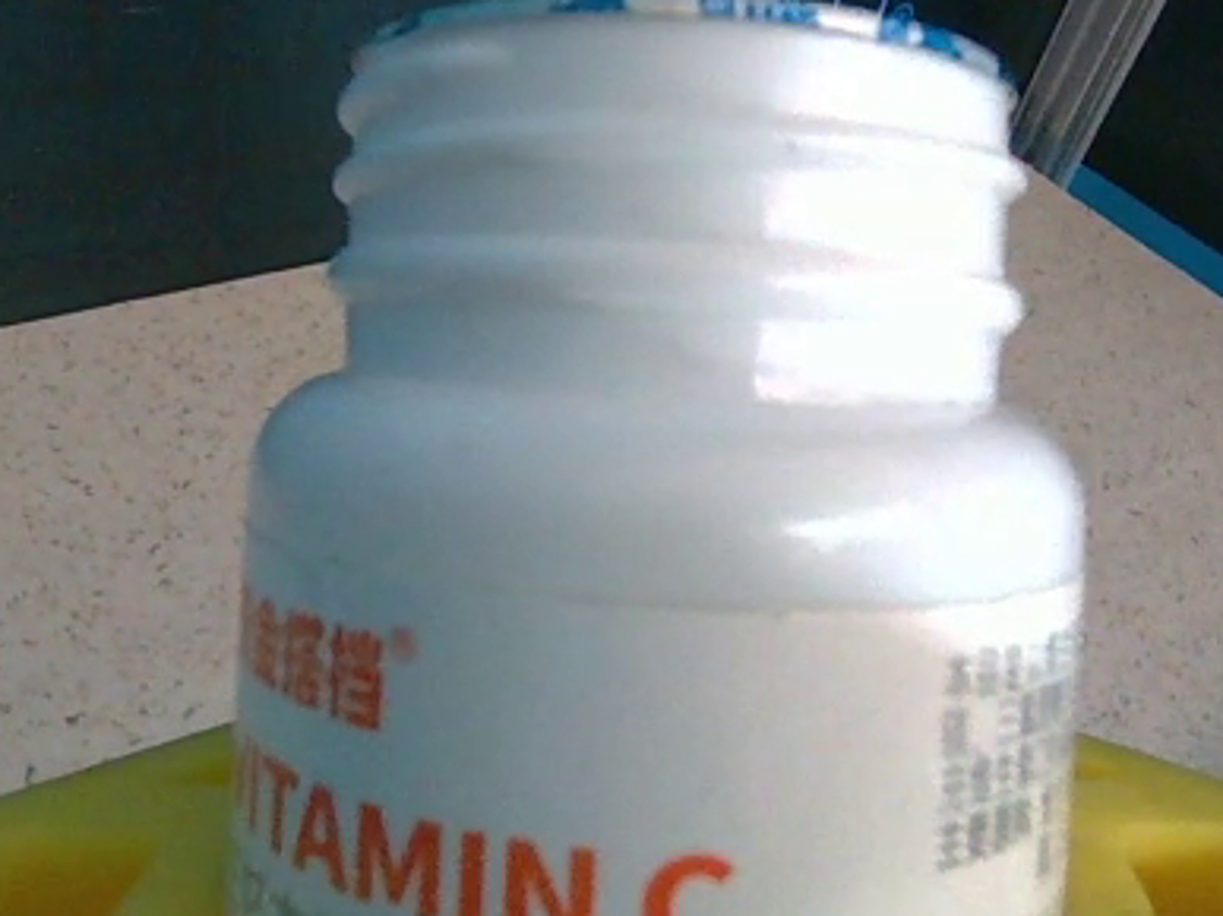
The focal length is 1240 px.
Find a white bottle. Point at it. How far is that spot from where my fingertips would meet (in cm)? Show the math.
Where the fingertips would meet: pixel (620, 775), depth ≈ 9.3 cm
White bottle: pixel (662, 554), depth ≈ 5.2 cm
Forward = object depth - fingertip depth = 5.2 - 9.3 = -4.1 cm
Right of the fingertips ≈ 0.1 cm
Down from the fingertips ≈ -2.5 cm
Straight-line distance = √(forward² + right² + down²) = √((-4.1)² + 0.1² + (-2.5)²) = 4.8 cm
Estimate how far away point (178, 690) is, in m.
0.344
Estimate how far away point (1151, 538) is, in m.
0.493
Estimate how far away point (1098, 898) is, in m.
0.064
